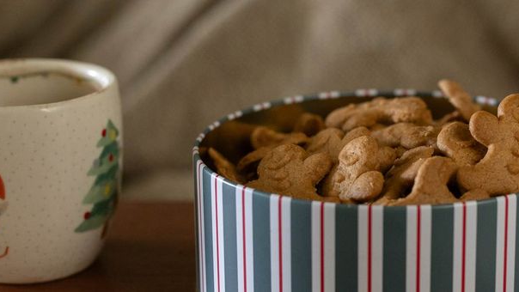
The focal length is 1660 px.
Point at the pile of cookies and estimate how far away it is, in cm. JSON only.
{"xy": [407, 150], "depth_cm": 71.4}
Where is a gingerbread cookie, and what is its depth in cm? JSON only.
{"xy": [380, 113], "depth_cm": 75.5}
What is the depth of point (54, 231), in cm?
76.7
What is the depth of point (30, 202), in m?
0.75
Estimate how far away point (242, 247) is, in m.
0.68
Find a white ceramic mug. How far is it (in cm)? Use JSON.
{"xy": [11, 164], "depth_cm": 73.9}
